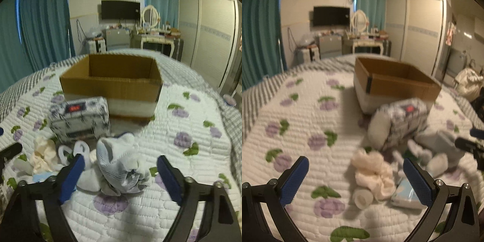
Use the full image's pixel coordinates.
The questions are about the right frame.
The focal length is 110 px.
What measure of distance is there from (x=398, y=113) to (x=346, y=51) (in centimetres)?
215.5

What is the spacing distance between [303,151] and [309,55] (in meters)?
1.675

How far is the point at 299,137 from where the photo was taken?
23.1 cm

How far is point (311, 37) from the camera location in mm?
1318

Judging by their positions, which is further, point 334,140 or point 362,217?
point 334,140

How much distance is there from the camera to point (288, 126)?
0.240 metres

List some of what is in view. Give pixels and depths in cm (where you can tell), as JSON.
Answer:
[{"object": "small blue pack", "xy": [404, 197], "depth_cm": 12.0}, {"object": "small white cylinder", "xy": [363, 199]}, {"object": "white bag", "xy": [470, 81]}, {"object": "quilt", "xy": [281, 119], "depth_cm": 24.6}, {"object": "patterned tissue pack", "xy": [406, 119], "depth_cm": 18.0}, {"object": "cream cloth", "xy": [372, 173], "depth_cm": 16.3}]

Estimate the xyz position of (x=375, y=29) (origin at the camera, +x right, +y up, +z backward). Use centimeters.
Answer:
(31.7, 205.1, -198.0)

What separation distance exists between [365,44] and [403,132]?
2154 millimetres

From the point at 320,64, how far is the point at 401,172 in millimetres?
538

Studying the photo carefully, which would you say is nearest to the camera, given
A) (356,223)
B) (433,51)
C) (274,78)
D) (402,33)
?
(356,223)

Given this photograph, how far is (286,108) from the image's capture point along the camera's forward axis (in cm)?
26.9

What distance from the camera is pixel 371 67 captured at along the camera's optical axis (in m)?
0.359

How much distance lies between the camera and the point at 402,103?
0.666 feet

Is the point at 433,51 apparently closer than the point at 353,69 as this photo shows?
No

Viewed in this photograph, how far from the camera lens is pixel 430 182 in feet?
0.208

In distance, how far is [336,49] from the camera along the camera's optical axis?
1.630 metres

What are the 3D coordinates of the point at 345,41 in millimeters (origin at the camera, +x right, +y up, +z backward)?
(-298, 1494, -1761)
